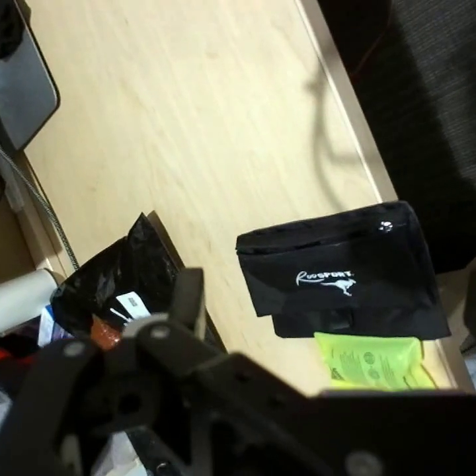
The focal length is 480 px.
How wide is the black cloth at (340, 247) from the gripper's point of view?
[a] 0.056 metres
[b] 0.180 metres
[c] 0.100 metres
c
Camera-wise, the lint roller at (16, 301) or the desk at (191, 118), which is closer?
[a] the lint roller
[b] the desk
b
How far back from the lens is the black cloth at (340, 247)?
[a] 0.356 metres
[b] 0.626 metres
a
